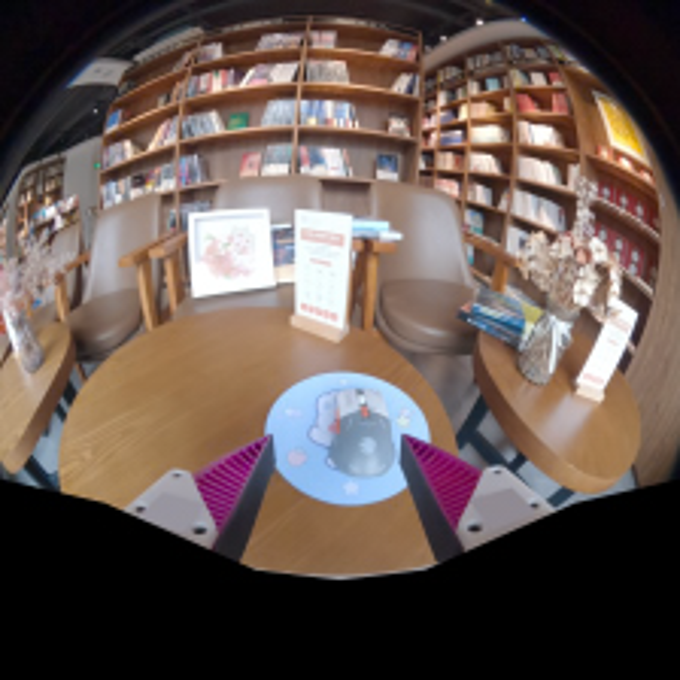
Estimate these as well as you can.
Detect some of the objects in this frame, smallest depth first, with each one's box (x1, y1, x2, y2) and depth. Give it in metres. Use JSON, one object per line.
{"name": "glass flower vase", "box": [519, 298, 580, 386], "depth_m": 0.372}
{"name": "white menu sign", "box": [294, 209, 352, 331], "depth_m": 0.397}
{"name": "stack of books", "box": [458, 285, 543, 349], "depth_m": 0.528}
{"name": "white framed picture", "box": [188, 209, 276, 298], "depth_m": 0.794}
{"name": "brown leather chair", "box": [170, 176, 322, 319], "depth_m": 0.907}
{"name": "brown leather chair", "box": [370, 182, 477, 355], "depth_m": 0.941}
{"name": "stack of books", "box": [298, 146, 352, 176], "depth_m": 1.476}

